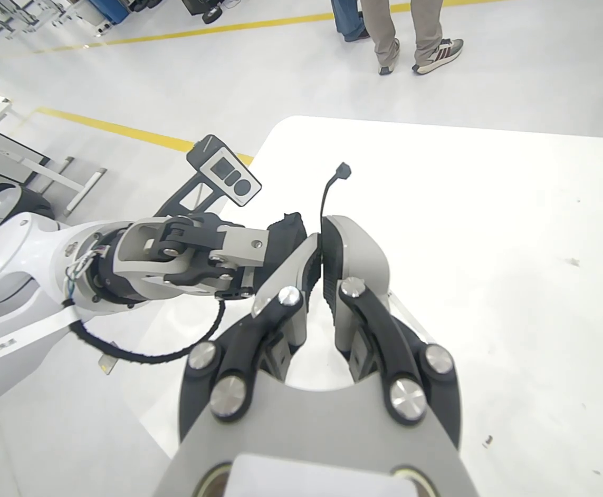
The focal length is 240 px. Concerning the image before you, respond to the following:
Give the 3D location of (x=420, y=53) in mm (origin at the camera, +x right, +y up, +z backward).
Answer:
(719, 1180, -1271)

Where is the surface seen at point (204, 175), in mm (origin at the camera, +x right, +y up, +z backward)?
(-83, 64, -207)

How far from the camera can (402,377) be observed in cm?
6.2

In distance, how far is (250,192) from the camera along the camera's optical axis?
0.234 metres

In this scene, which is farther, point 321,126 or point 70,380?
point 70,380

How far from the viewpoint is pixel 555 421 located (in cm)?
21.2

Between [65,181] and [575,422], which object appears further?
[65,181]

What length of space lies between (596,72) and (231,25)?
3182 mm

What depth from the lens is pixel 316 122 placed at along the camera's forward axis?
0.495 meters

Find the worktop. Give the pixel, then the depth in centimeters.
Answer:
(490, 206), 29.6 centimeters

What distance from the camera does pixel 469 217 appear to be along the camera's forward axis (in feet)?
0.989

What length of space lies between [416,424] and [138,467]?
1591 millimetres

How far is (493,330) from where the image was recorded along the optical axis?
0.252 metres

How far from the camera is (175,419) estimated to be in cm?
35.4

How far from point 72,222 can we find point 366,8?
2680 millimetres

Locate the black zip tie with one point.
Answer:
(325,196)

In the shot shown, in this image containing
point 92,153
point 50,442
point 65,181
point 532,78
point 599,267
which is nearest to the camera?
point 599,267

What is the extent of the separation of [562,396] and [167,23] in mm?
4887

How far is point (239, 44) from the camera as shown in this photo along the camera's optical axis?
2.303 meters
